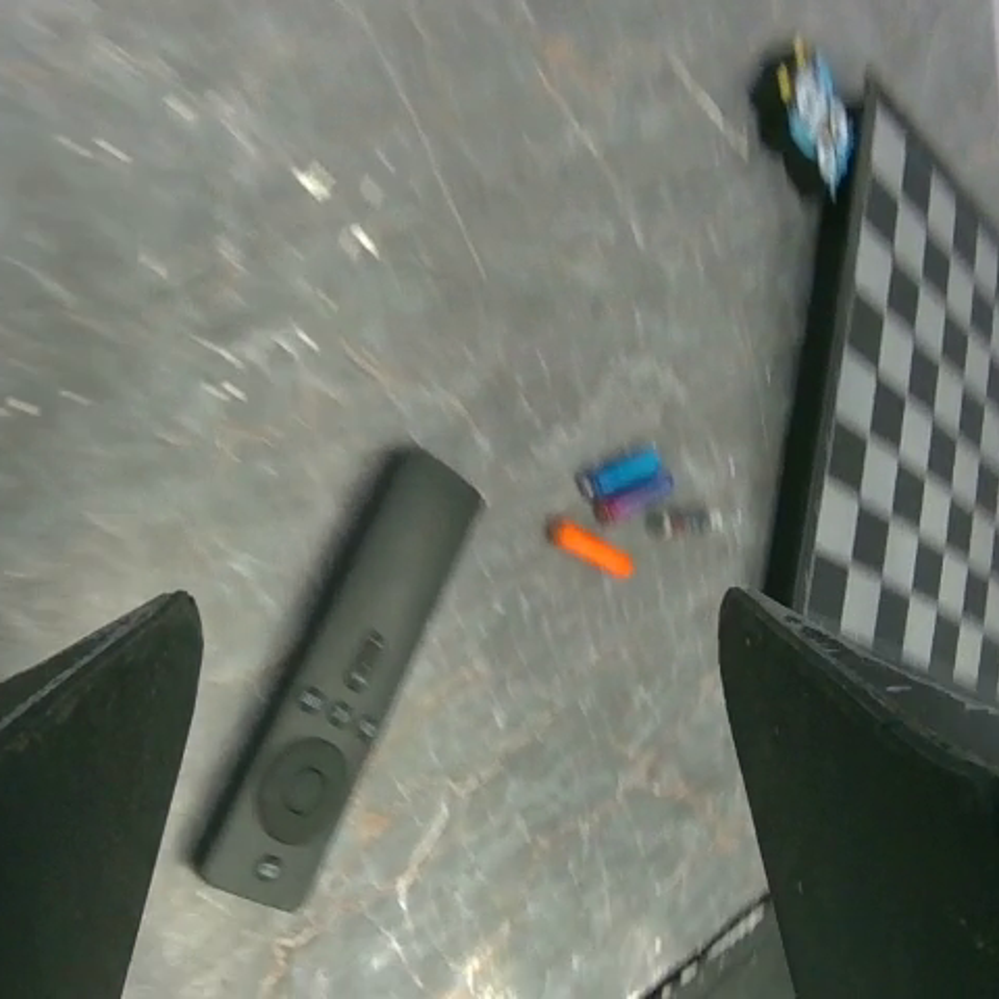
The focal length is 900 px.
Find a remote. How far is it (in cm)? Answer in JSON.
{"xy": [267, 841], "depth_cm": 26.8}
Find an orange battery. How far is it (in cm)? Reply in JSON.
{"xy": [573, 540], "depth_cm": 35.7}
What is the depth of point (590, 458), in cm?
37.5
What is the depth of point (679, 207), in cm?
41.3
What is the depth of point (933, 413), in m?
0.530
